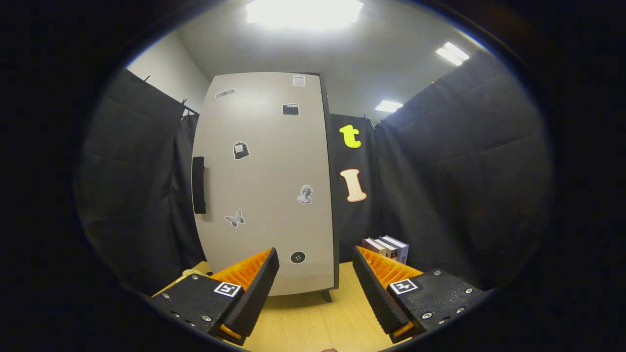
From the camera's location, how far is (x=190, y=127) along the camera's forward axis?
1158 mm

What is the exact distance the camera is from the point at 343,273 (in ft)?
1.829

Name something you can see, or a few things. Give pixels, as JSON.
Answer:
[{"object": "cabinet", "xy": [266, 186]}, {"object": "worktop", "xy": [313, 322]}, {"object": "dark handle", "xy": [198, 185]}]

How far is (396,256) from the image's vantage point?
463 millimetres

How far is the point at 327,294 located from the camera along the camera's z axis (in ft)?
1.335

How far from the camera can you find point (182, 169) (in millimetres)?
1040

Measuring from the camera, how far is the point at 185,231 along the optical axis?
2.973 feet
